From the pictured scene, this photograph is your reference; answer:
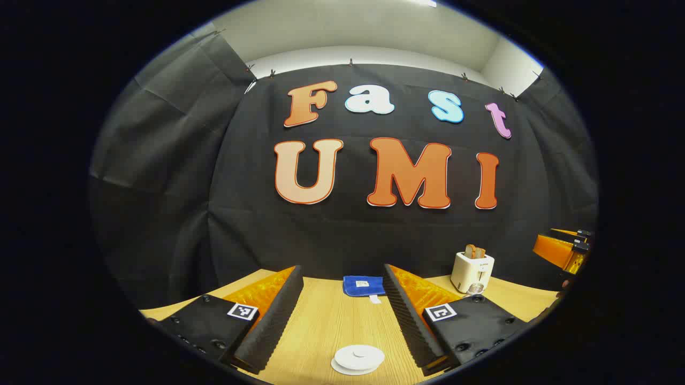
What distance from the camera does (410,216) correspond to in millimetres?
666

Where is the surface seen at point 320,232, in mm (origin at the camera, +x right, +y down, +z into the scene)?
(-92, 172, 691)

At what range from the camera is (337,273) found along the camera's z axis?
68.3cm

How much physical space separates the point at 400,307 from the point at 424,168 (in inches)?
27.06

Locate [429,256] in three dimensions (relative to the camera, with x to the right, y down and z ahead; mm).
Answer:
(384, 305, 647)

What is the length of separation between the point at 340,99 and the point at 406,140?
0.394 m

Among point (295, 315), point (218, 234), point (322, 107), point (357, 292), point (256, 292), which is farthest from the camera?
point (322, 107)

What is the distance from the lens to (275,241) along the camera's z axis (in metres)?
0.698

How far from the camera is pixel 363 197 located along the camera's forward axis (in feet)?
2.251

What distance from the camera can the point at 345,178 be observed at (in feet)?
2.274

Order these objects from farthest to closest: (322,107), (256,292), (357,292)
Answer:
(322,107), (357,292), (256,292)

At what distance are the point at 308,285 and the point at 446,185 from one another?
0.753 meters

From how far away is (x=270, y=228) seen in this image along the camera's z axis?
0.700 metres

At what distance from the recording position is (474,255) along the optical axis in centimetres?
45.7

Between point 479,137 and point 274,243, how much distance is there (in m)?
1.169

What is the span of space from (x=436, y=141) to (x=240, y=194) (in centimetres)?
95.7

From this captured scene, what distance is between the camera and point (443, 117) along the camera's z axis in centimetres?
68.2

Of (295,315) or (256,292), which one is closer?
(256,292)

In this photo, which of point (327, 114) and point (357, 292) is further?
point (327, 114)

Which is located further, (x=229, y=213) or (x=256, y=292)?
(x=229, y=213)

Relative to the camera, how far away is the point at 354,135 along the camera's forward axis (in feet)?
2.309

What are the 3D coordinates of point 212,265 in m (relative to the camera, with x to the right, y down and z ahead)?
(-0.634, 0.385, 0.586)

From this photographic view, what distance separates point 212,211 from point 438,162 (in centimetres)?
104.4
